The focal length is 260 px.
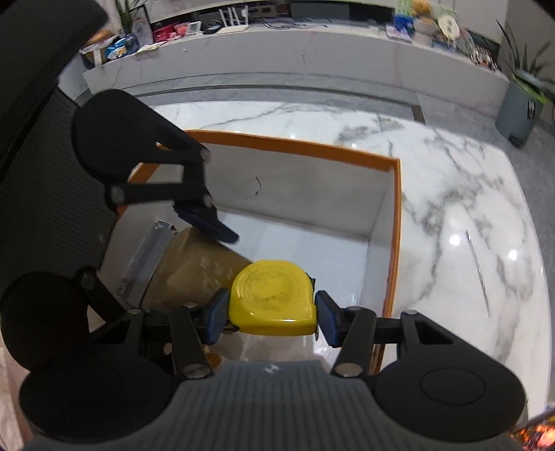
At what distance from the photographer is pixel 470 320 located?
21.7 centimetres

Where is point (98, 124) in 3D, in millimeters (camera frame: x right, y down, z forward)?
(-82, -53, 95)

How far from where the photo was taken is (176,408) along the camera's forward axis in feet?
0.14

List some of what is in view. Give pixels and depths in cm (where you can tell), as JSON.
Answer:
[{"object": "white marble floor", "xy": [451, 208], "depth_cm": 29.6}, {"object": "orange-rimmed white box", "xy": [295, 143], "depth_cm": 20.9}, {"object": "low marble ledge", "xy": [278, 45], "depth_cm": 128.5}, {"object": "grey planter", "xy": [519, 111]}, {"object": "yellow tape measure", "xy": [272, 298], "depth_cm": 13.2}]

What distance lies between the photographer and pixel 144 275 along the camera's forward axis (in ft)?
0.74

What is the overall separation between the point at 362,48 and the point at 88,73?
2.42 meters

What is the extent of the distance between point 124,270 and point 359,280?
23.5 centimetres

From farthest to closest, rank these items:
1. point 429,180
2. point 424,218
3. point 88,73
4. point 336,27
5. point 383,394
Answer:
1. point 88,73
2. point 336,27
3. point 429,180
4. point 424,218
5. point 383,394

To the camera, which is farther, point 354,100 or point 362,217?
point 354,100

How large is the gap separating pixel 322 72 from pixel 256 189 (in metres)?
1.49

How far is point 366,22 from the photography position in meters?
1.21

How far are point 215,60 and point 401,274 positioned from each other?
181.3 cm

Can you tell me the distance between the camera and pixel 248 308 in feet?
0.42

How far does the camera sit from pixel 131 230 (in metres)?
0.22

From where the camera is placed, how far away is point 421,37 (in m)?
1.00

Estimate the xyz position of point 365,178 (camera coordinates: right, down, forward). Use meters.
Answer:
(0.080, -0.049, 0.213)

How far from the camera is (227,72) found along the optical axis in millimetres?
1536

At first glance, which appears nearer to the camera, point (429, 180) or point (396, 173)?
point (396, 173)
